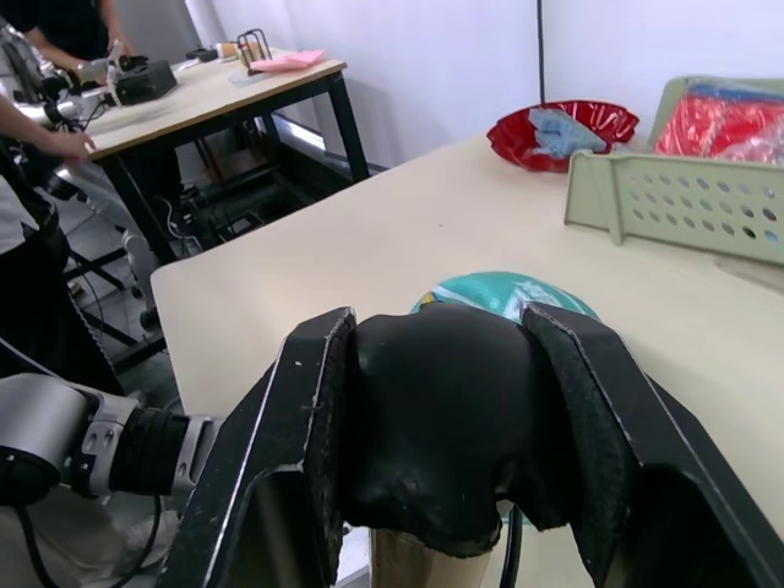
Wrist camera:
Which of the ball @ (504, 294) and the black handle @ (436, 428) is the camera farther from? the ball
